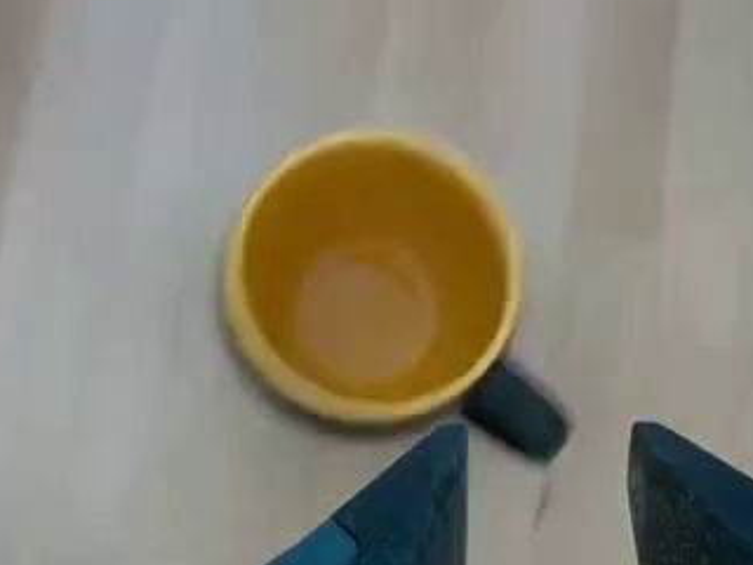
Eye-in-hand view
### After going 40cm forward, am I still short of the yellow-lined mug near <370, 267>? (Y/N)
N

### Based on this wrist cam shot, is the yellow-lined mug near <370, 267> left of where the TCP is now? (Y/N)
Y

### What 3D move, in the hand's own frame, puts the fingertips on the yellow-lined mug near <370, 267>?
left: 5.0cm, down: 2.5cm and forward: 18.2cm

